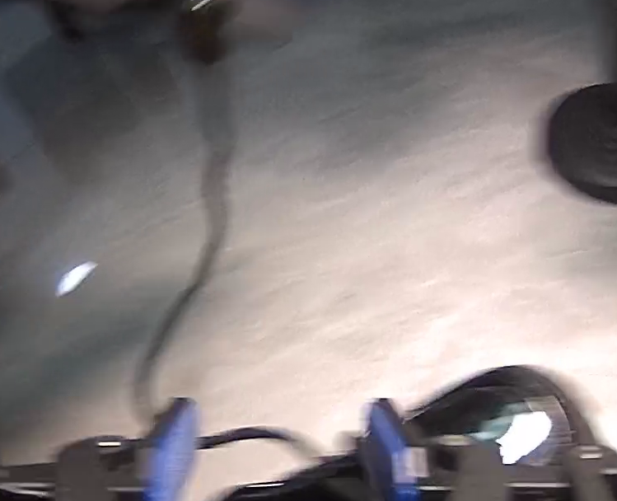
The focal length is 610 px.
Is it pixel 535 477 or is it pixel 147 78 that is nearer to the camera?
pixel 535 477

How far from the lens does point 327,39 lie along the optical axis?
59.1cm

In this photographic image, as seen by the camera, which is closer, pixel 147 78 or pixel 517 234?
pixel 517 234

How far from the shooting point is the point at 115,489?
78 mm

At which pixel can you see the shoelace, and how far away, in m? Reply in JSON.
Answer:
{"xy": [215, 212], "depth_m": 0.463}

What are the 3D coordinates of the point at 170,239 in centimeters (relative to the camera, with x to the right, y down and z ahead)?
(-10.4, -0.9, 46.0)

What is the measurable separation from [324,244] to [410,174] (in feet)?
0.264

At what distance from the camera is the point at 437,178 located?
412 millimetres

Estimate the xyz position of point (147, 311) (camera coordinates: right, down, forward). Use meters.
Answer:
(-0.111, 0.041, 0.415)

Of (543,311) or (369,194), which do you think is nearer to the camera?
(543,311)

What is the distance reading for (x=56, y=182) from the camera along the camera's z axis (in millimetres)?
581

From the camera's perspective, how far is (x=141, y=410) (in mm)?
358

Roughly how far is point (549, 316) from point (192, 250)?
252 millimetres

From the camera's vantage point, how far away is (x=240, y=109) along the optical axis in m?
0.553

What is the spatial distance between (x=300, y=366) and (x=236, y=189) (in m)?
0.179

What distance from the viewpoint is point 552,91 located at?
43.7cm

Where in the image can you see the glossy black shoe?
[511, 410]

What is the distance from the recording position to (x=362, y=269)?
0.379 m

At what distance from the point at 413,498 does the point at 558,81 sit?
1.423ft
